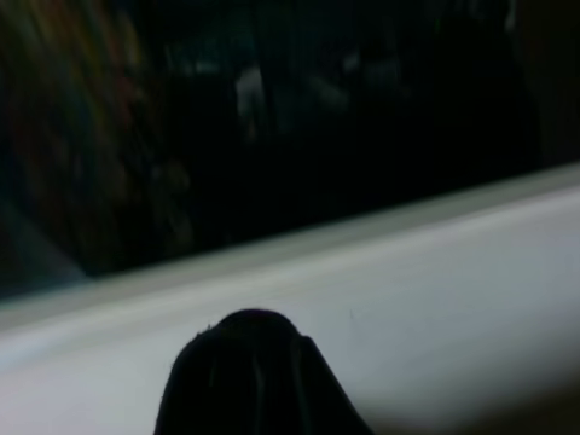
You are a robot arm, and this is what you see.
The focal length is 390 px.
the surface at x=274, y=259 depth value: 30.4cm
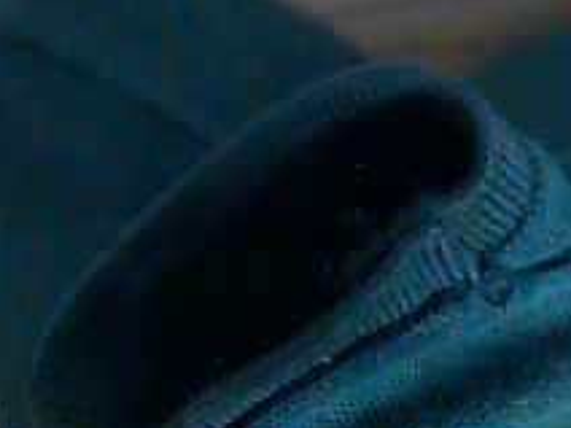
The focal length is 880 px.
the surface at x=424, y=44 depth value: 29.4cm
